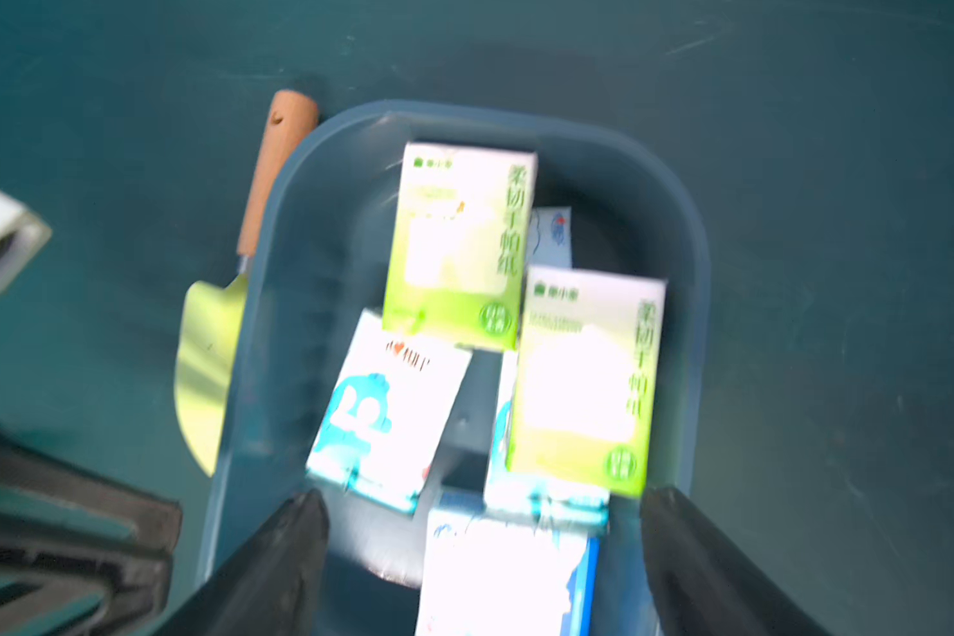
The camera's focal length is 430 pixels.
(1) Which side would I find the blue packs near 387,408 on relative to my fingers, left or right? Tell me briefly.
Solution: From what I can see, left.
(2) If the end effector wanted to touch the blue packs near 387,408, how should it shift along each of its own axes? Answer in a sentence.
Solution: It's 43 mm to the left, 42 mm down and 86 mm forward.
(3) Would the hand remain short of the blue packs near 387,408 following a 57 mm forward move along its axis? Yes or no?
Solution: Yes.
